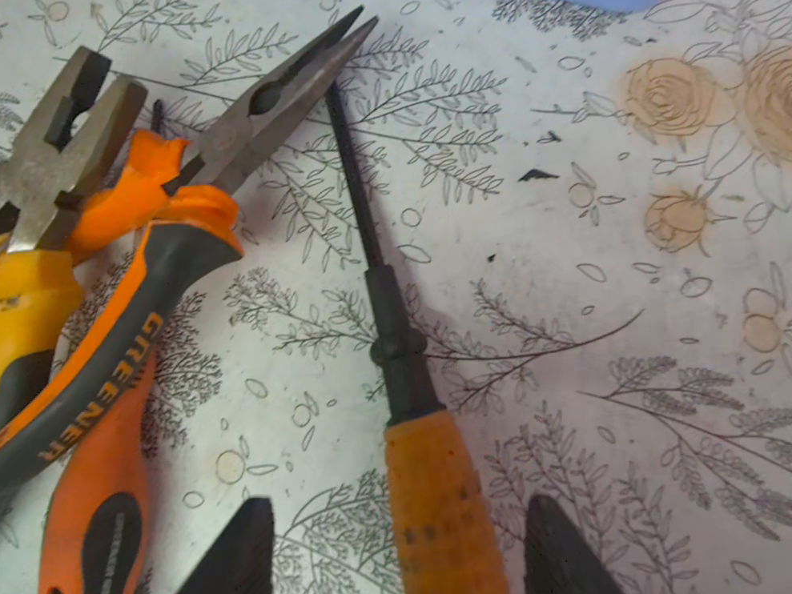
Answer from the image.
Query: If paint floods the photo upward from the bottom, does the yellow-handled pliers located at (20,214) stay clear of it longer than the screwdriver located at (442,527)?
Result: yes
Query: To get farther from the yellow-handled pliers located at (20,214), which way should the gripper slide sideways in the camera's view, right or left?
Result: right
